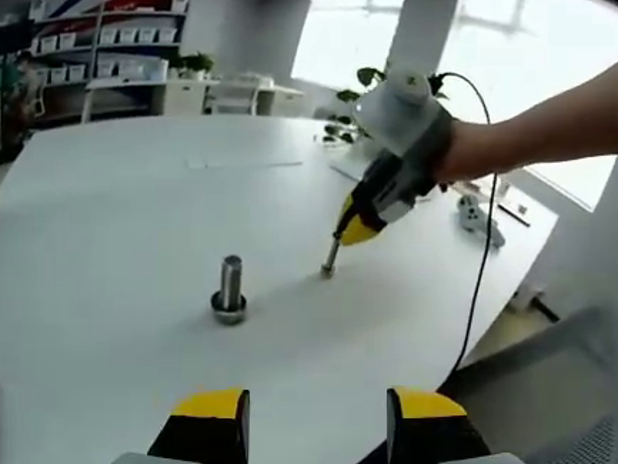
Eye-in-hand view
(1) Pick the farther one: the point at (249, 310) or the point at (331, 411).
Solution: Looks like the point at (249, 310).
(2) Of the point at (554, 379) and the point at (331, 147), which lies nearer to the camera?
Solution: The point at (554, 379), by the look of it.
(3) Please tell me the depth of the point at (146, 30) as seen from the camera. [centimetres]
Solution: The depth is 365.1 cm.
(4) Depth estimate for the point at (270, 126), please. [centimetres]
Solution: The camera is 110.5 cm from the point at (270, 126).
